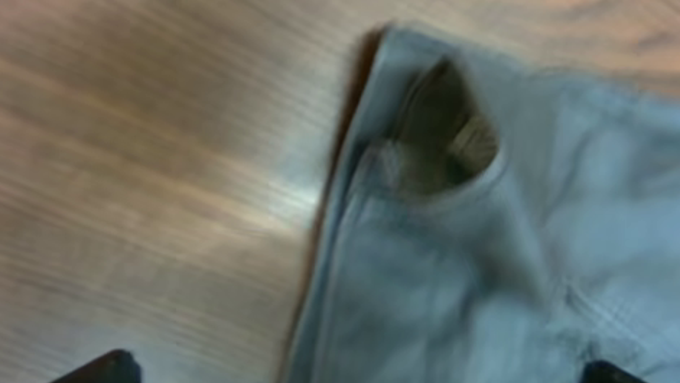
**At what distance from the camera does the spot at (113, 236) appear? Answer in inches. A rough figure will do.**
6 inches

**At what distance from the camera does the spot at (227, 152) appear? Answer in inches. A rough figure will do.**
6 inches

**At what distance from the camera does the spot at (348, 190) appear? Answer in inches. A rough figure will do.**
7 inches

**At what distance from the camera does the spot at (432, 262) appear? Answer in inches. A rough figure will do.**
7 inches

**At what distance from the camera does the spot at (162, 377) appear? Answer in inches. A rough figure will do.**
6 inches

**At what distance from the camera does the spot at (163, 129) appear? Answer in inches. A rough figure will do.**
6 inches

